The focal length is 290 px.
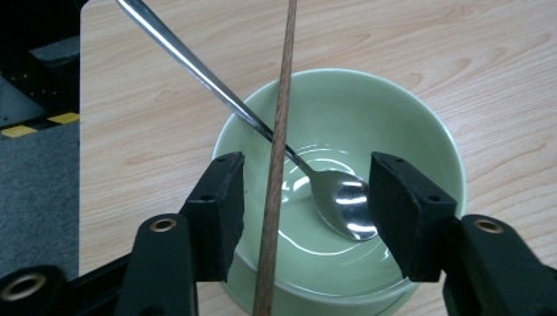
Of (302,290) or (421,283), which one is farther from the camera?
(421,283)

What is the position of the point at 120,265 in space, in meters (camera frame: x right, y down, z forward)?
(-0.037, 0.025, 0.066)

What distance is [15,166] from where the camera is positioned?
99.2 cm

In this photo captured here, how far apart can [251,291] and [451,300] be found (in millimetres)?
131

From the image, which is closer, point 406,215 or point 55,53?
point 406,215

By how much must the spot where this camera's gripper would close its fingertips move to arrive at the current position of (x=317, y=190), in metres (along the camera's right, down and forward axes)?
(0.013, 0.011, 0.054)

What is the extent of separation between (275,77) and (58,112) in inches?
45.41

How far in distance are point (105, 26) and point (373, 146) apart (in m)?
0.305

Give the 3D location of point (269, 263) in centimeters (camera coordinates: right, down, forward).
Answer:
(-0.4, 4.2, 11.2)

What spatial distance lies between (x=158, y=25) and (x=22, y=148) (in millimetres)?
1261

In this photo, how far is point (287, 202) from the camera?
0.188 m

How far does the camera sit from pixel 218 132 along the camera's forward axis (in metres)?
0.233

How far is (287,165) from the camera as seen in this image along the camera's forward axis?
0.637 feet

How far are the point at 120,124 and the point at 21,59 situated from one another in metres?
1.114

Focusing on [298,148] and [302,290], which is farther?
[298,148]

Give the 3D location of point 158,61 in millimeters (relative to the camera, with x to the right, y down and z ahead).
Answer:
(-117, -94, 275)

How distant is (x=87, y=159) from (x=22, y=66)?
1128mm

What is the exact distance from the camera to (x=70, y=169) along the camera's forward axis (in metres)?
0.976

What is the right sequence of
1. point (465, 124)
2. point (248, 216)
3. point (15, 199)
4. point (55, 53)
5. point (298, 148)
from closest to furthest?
point (248, 216), point (298, 148), point (465, 124), point (15, 199), point (55, 53)

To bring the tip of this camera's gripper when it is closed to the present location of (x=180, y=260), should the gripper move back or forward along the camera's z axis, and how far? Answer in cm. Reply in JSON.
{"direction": "back", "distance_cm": 5.5}

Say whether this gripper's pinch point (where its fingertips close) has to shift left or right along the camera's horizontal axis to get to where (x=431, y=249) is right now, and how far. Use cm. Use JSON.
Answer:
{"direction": "right", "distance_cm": 3.0}

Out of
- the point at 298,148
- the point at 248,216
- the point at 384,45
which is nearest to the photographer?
the point at 248,216

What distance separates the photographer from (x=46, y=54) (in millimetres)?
1158

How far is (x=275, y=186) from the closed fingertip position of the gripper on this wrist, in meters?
0.019

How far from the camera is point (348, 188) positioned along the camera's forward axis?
0.526ft

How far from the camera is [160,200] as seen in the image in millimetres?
209

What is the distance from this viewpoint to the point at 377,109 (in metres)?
0.170
